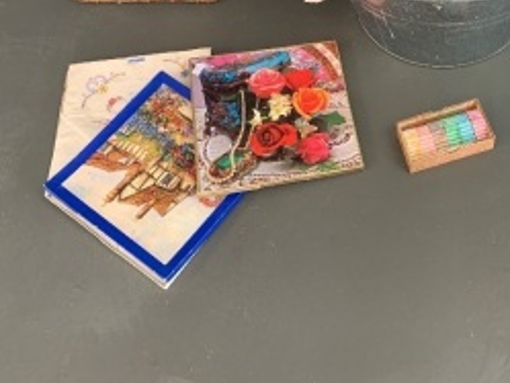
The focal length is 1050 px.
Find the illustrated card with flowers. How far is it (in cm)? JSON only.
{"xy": [271, 117], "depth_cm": 144.2}
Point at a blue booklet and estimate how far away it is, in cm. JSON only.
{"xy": [144, 185], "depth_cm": 140.8}
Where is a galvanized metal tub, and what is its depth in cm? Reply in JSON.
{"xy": [474, 13], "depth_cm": 137.0}
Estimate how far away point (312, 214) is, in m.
1.40
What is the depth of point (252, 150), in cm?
141.1
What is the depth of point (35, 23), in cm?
158.7
